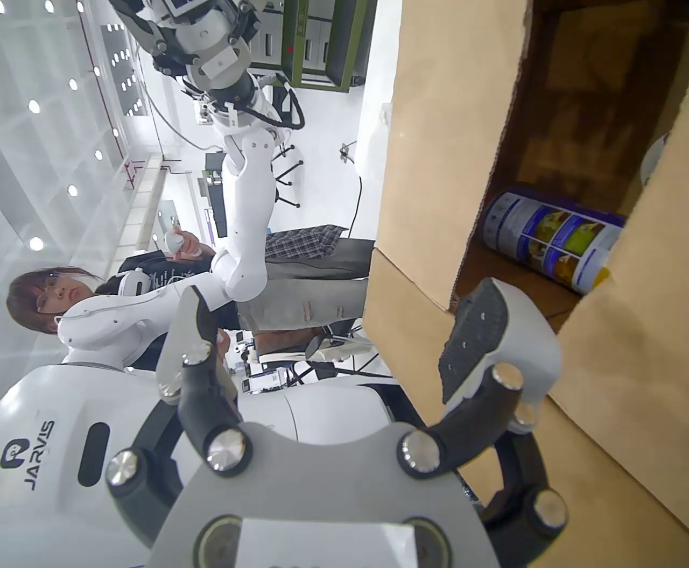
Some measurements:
Of the can at pixel column 549, row 242 and pixel column 421, row 392, the one in front from the camera's view is the can at pixel column 549, row 242.
The segment joining the can at pixel column 549, row 242 and the box floor at pixel column 549, row 295 has a length of 1.7 inches.
The Euclidean distance from pixel column 54, row 417 to pixel column 421, row 392 measures 16.1 inches.
